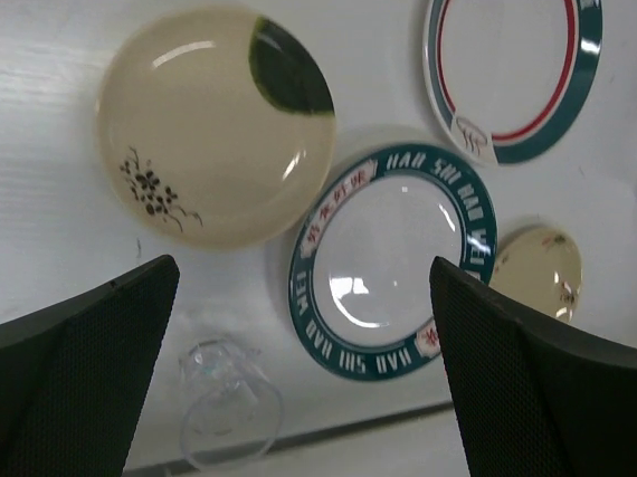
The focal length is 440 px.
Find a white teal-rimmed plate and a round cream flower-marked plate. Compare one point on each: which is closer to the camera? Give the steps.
White teal-rimmed plate: pixel (513, 36), depth ≈ 36.7 cm
Round cream flower-marked plate: pixel (218, 122), depth ≈ 28.0 cm
Comparison: 28.0 < 36.7
Answer: round cream flower-marked plate
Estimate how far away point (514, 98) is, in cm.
38.3
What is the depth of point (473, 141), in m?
0.364
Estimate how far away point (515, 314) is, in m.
0.093
